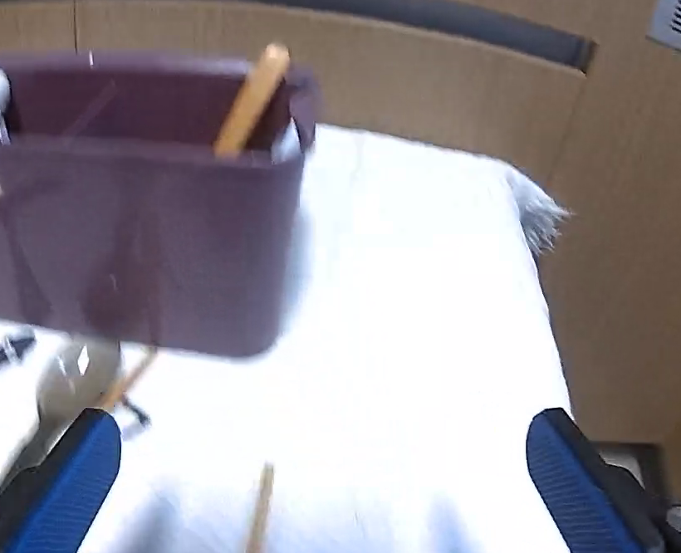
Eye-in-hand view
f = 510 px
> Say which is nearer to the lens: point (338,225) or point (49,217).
point (49,217)
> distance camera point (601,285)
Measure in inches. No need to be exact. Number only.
18
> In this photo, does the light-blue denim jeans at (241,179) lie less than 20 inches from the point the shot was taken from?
No light-blue denim jeans visible
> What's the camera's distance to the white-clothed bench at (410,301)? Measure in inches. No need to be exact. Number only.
10
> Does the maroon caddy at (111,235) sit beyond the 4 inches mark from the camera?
Yes
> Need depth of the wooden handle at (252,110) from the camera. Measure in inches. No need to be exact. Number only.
8
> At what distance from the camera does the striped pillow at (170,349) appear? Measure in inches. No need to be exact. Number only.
Not in the image
